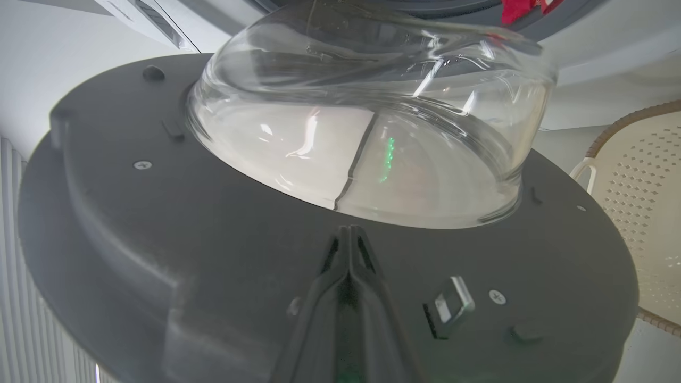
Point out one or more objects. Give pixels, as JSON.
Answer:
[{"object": "glass bowl", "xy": [372, 132]}, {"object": "metal latch", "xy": [453, 306]}]

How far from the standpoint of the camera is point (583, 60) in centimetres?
26.9

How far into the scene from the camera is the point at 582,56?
0.264 m

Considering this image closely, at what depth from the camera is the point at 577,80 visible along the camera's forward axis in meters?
0.304

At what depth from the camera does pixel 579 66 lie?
0.920 feet

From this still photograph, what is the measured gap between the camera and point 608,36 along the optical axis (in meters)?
0.226

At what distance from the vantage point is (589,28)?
227 millimetres
